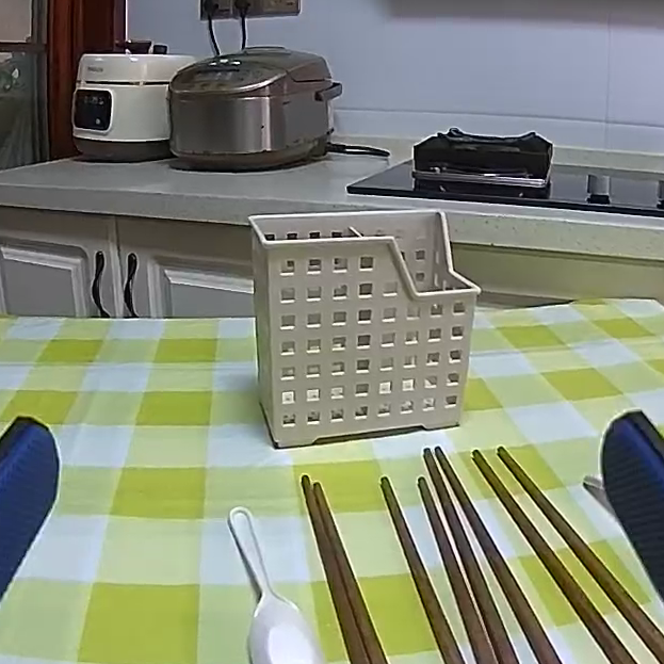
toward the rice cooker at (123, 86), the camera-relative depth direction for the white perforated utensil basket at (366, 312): farther
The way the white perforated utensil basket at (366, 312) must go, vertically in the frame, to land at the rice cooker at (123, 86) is up.
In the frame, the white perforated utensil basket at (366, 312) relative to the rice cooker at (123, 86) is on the right.
